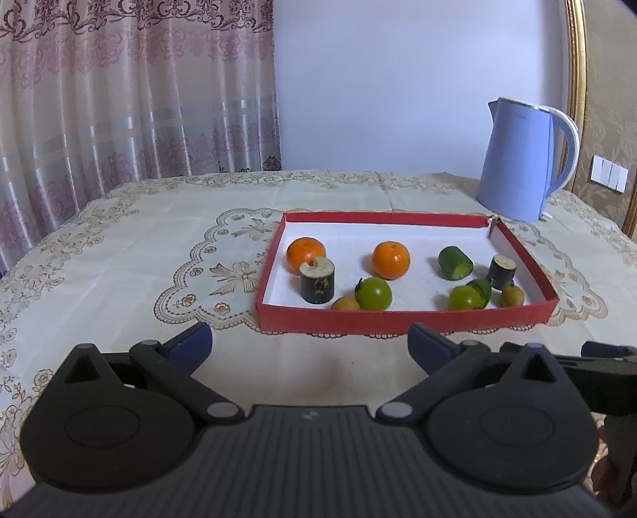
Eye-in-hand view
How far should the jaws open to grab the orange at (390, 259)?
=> roughly 4.2 centimetres
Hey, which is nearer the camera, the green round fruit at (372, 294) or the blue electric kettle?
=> the green round fruit
